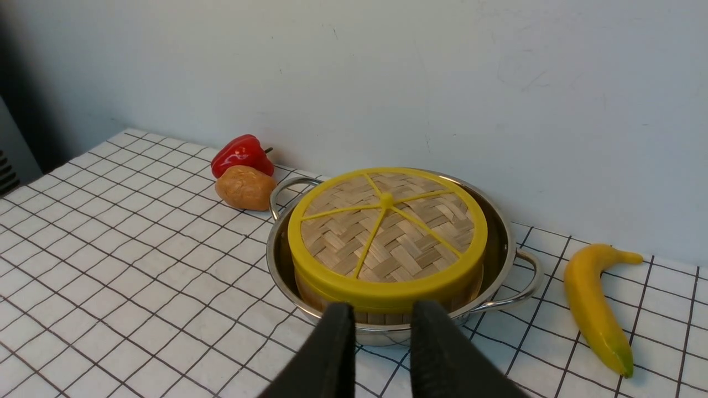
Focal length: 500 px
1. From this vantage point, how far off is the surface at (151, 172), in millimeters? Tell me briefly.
The depth of the surface at (151, 172) is 855 mm.
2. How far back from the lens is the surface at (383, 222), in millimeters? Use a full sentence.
The surface at (383, 222) has a depth from the camera of 534 mm.
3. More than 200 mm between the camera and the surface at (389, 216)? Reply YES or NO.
YES
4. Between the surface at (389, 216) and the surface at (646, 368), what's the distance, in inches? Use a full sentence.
The segment joining the surface at (389, 216) and the surface at (646, 368) has a length of 11.5 in.
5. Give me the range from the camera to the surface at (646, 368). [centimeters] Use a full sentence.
The range from the camera to the surface at (646, 368) is 49.2 cm.
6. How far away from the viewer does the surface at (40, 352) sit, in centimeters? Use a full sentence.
From the viewpoint of this photo, the surface at (40, 352) is 55.8 cm away.
